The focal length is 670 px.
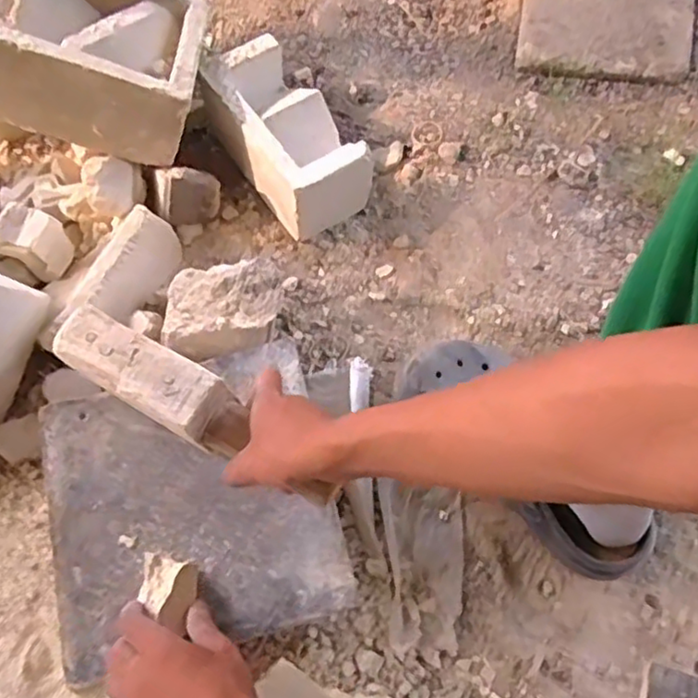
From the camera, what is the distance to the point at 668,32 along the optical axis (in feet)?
2.567

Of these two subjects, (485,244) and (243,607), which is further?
(485,244)

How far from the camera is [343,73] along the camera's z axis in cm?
83.2

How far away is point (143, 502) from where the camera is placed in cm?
58.1

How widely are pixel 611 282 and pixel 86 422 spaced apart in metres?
0.551

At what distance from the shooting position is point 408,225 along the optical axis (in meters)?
0.765

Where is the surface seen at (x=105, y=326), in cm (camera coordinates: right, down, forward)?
(-19.2, -1.8, 52.8)

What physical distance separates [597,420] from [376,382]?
1.318 feet

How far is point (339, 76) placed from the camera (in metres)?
0.830

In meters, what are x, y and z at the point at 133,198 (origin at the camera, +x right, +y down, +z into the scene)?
(-0.235, -0.164, 0.728)

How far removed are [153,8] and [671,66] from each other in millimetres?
593

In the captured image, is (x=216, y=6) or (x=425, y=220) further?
(x=216, y=6)

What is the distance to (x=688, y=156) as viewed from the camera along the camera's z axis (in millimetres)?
769

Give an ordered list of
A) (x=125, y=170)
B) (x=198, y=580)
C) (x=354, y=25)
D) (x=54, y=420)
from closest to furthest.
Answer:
(x=198, y=580) < (x=54, y=420) < (x=125, y=170) < (x=354, y=25)

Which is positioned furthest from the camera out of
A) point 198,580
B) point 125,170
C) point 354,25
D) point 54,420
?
point 354,25

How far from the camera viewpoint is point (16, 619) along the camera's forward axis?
1.821 feet

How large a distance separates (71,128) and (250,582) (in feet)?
1.589

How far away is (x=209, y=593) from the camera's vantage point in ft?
1.801

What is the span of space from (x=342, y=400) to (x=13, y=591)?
0.335m

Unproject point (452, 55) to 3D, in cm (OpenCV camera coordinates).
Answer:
(13.1, -36.9, 84.0)

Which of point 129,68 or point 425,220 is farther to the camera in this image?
point 425,220

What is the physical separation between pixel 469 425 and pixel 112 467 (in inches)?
14.71

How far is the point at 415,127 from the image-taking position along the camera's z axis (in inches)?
31.36
